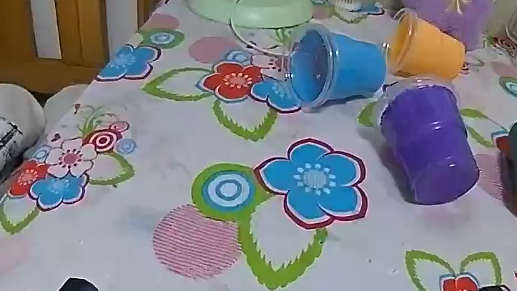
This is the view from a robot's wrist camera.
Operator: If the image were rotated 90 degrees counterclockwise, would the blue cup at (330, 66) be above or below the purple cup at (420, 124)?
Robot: Below.
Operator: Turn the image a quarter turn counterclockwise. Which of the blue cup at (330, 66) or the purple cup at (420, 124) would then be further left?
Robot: The blue cup.
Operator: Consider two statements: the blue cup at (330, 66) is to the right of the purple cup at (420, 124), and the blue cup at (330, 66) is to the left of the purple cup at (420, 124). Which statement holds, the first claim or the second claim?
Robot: The second claim.
